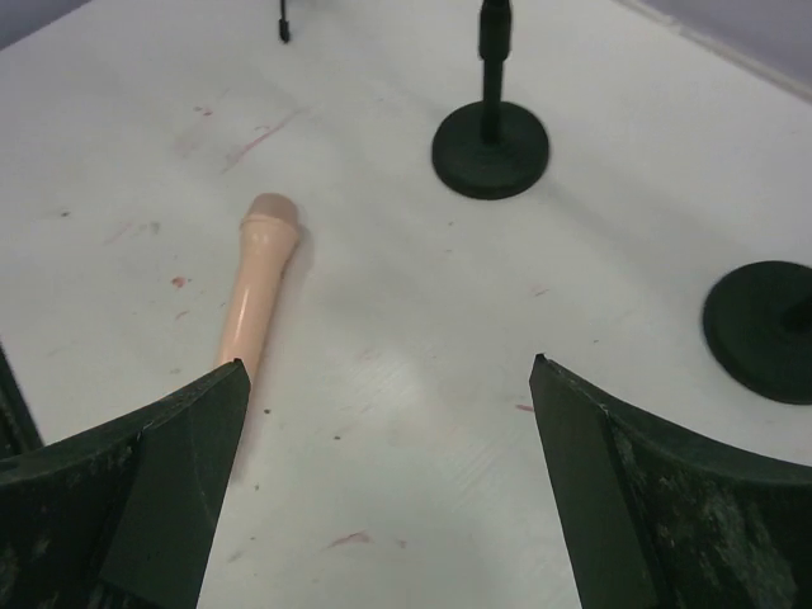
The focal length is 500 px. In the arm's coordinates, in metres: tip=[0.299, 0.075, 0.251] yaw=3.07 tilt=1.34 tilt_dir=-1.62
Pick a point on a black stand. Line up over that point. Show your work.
Black stand: pixel (756, 320)
Spot straight below the gripper: (422, 480)
Gap right in the image ≈ 0.247 m
Gap up in the image ≈ 0.102 m
Image right, in the arm's axes = (cos(yaw), sin(yaw)) = (cos(3.07), sin(3.07)) = (-0.997, 0.072)
Image up, in the arm's axes = (-sin(yaw), cos(yaw)) = (-0.072, -0.997)
Move = gap right · image right + gap up · image up = 0.247 · (-0.997, 0.072) + 0.102 · (-0.072, -0.997) = (-0.254, -0.084) m
New position = tip + move = (0.299, 0.075) + (-0.254, -0.084) = (0.045, -0.009) m
Distance to move = √((-0.254)² + (-0.084)²) = 0.268 m
Lined up to begin with (within 0.02 m)? 0.268 ≥ 0.02, so no
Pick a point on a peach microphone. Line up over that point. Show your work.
Peach microphone: pixel (269, 229)
Spot straight below the gripper: (422, 480)
Gap right in the image ≈ -0.120 m
Gap up in the image ≈ 0.192 m
Image right, in the arm's axes = (cos(yaw), sin(yaw)) = (cos(3.07), sin(3.07)) = (-0.997, 0.072)
Image up, in the arm's axes = (-sin(yaw), cos(yaw)) = (-0.072, -0.997)
Move = gap right · image right + gap up · image up = -0.120 · (-0.997, 0.072) + 0.192 · (-0.072, -0.997) = (0.106, -0.200) m
New position = tip + move = (0.299, 0.075) + (0.106, -0.200) = (0.405, -0.125) m
Distance to move = √(0.106² + (-0.200)²) = 0.226 m
Lined up to begin with (within 0.02 m)? 0.226 ≥ 0.02, so no
